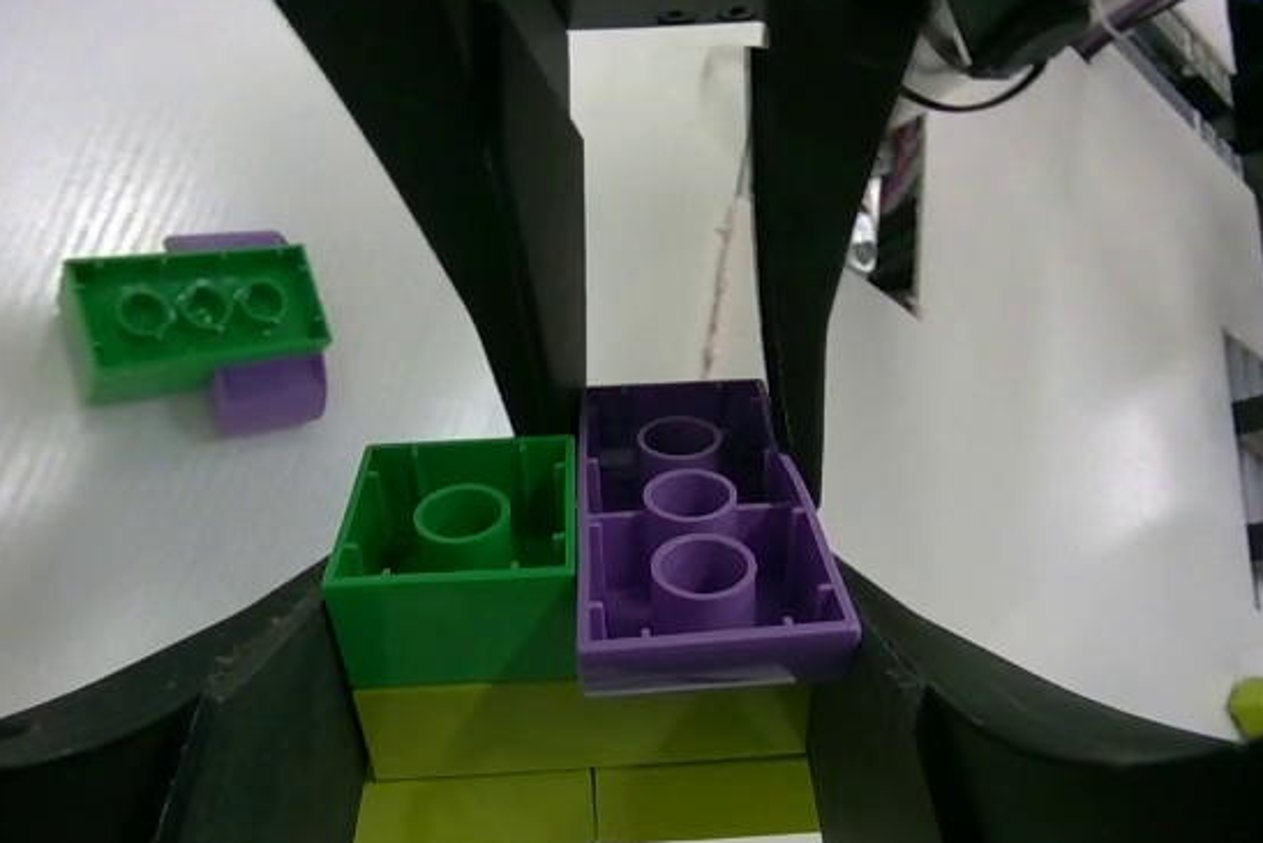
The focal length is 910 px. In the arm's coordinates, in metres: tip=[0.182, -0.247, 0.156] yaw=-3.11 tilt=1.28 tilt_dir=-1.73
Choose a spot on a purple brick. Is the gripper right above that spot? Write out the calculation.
Purple brick: at (710, 580)
Where the gripper would land: (588, 566)
Offset right in the picture ≈ 0.000 m
Offset up in the picture ≈ -0.009 m
Picture right, in the arm's axes = (cos(yaw), sin(yaw)) = (cos(-3.11), sin(-3.11)) = (-1.000, -0.032)
Picture up, in the arm's axes = (-sin(yaw), cos(yaw)) = (0.032, -1.000)
Move = offset right × picture right + offset up × picture up = 0.000 × (-1.000, -0.032) + (-0.009) × (0.032, -1.000) = (0.000, 0.009) m
New position = tip + move = (0.182, -0.247) + (0.000, 0.009) = (0.182, -0.238) m
Length of the move = √(0.000² + 0.009²) = 0.009 m
Lined up (within 0.02 m)? 0.009 < 0.02, so yes
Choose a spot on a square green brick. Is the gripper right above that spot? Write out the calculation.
Square green brick: at (449, 580)
Where the gripper would land: (588, 566)
Offset right in the picture ≈ -0.031 m
Offset up in the picture ≈ -0.010 m
Picture right, in the arm's axes = (cos(yaw), sin(yaw)) = (cos(-3.11), sin(-3.11)) = (-1.000, -0.032)
Picture up, in the arm's axes = (-sin(yaw), cos(yaw)) = (0.032, -1.000)
Move = offset right × picture right + offset up × picture up = -0.031 × (-1.000, -0.032) + (-0.010) × (0.032, -1.000) = (0.031, 0.011) m
New position = tip + move = (0.182, -0.247) + (0.031, 0.011) = (0.213, -0.236) m
Length of the move = √(0.031² + 0.011²) = 0.033 m
Lined up (within 0.02 m)? 0.033 ≥ 0.02, so no
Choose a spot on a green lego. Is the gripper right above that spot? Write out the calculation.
Green lego: at (151, 319)
Where the gripper would land: (588, 566)
Offset right in the picture ≈ -0.066 m
Offset up in the picture ≈ 0.085 m
Picture right, in the arm's axes = (cos(yaw), sin(yaw)) = (cos(-3.11), sin(-3.11)) = (-1.000, -0.032)
Picture up, in the arm's axes = (-sin(yaw), cos(yaw)) = (0.032, -1.000)
Move = offset right × picture right + offset up × picture up = -0.066 × (-1.000, -0.032) + 0.085 × (0.032, -1.000) = (0.069, -0.083) m
New position = tip + move = (0.182, -0.247) + (0.069, -0.083) = (0.251, -0.330) m
Length of the move = √(0.069² + (-0.083)²) = 0.108 m
Lined up (within 0.02 m)? 0.108 ≥ 0.02, so no
